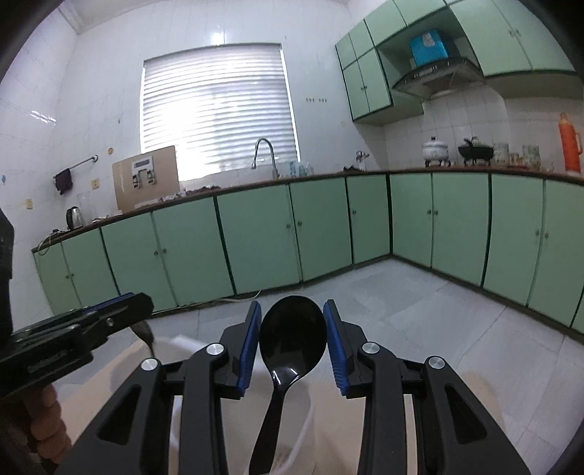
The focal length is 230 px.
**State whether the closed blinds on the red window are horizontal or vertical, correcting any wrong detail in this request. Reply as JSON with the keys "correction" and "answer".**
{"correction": "The window is not red; it looks white and bright.", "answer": "horizontal"}

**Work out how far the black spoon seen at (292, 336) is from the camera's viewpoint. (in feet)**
0.3 ft.

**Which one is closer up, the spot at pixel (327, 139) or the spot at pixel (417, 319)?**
The spot at pixel (417, 319).

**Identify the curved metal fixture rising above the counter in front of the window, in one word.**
Faucet

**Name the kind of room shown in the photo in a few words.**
A kitchen

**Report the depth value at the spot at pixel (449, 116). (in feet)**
4.4 ft.

